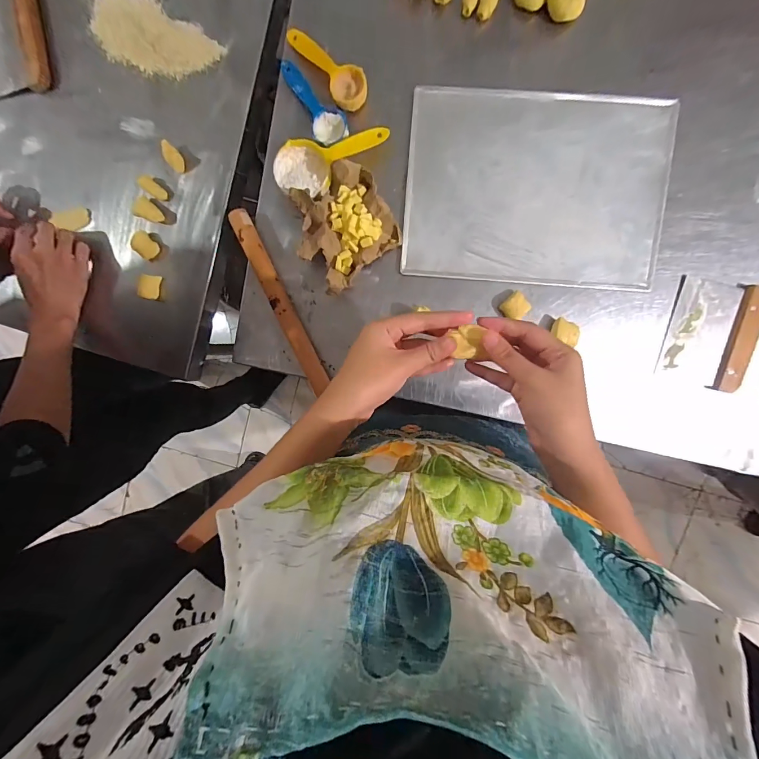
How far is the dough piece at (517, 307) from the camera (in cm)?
53.3
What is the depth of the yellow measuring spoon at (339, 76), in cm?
51.3
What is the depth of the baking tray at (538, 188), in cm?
52.2
